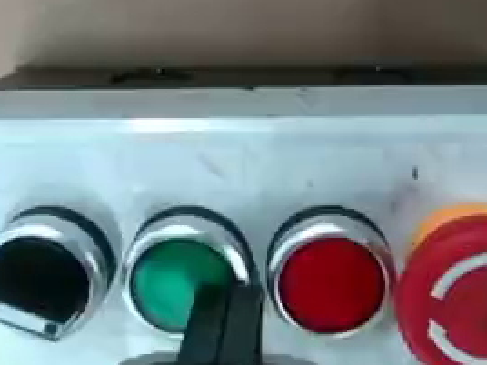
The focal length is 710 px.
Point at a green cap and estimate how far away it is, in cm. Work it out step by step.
Position in the image: (171, 271)
Edge pixels: (142, 312), (209, 248)
Span in pixels = √((209 - 142)² + (312 - 248)²) = 93 px
Actual span ≈ 2.2 cm
Depth = focal length · actual span / span in pixels = 710 · 2.2 / 93 = 16.8 cm
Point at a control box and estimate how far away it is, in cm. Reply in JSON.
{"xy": [422, 217], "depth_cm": 16.6}
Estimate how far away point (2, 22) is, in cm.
22.4
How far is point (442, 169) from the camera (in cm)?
16.4
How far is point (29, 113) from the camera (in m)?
0.170
